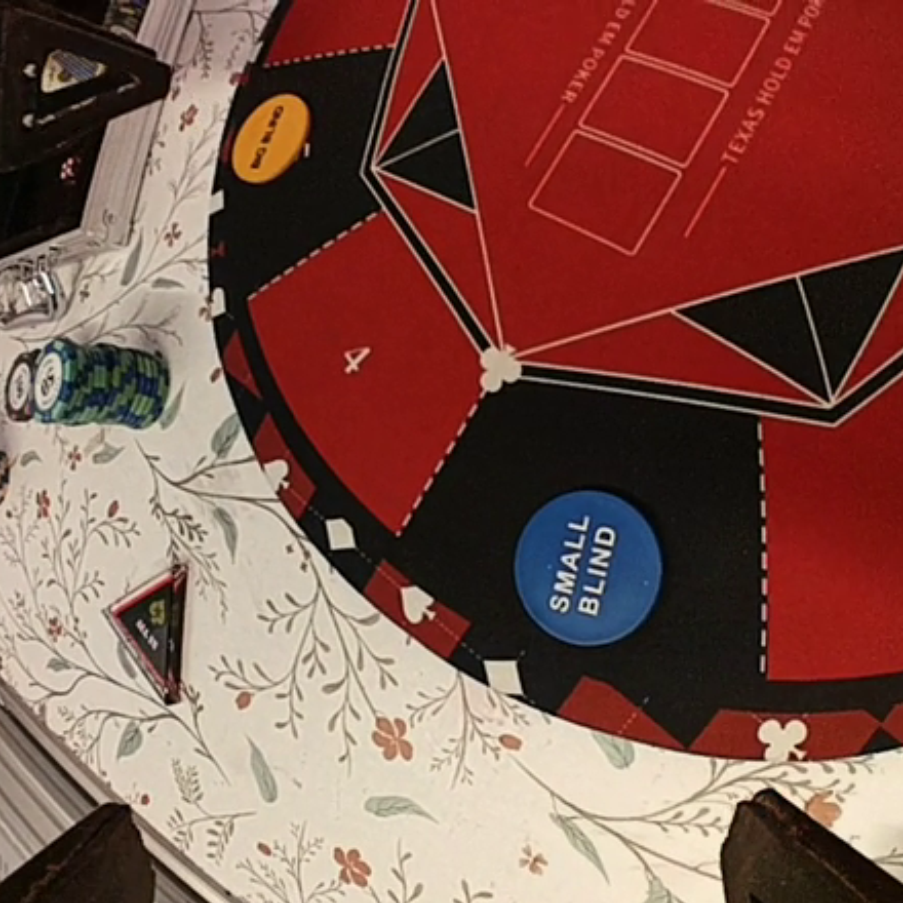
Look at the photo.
Input: tcp to the blue round button along the approach axis, how far
(A) 5.9 cm
(B) 12.2 cm
(C) 25.5 cm
(D) 53.2 cm
Output: B
Input: how much do we shift the wrist sideways to center the fingers on the blue round button
(A) 4.8 cm to the right
(B) 4.8 cm to the left
Output: A
